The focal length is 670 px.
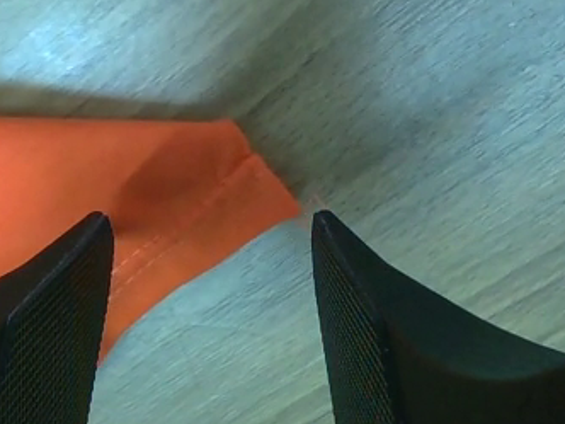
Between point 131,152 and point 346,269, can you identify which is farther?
point 131,152

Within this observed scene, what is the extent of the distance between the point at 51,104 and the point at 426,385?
122 mm

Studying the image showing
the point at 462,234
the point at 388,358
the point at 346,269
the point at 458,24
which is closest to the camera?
the point at 388,358

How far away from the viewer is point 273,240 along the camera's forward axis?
170mm

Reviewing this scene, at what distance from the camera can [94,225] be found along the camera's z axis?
13.7 cm

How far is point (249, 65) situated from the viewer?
15.1 centimetres

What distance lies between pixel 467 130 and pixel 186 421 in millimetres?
112

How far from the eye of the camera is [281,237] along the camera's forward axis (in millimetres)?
170

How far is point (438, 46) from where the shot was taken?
0.485 feet

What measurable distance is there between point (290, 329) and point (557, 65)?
9.2cm

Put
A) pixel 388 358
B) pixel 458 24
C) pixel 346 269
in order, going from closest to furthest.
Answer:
pixel 388 358, pixel 346 269, pixel 458 24

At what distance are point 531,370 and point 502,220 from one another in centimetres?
10.1

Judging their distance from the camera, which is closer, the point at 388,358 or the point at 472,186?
the point at 388,358

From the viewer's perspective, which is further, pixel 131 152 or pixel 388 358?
pixel 131 152

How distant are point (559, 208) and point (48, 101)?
0.409 feet

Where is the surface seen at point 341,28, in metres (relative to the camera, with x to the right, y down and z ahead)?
(0.013, -0.041, 0.147)

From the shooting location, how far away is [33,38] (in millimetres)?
150

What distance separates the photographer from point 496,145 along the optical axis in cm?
15.7

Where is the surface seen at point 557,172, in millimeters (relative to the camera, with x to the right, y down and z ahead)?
(64, -9, 159)

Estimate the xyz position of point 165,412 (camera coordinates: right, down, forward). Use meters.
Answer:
(-0.033, 0.057, 0.195)

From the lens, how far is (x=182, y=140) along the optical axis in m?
0.154

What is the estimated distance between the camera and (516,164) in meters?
0.159
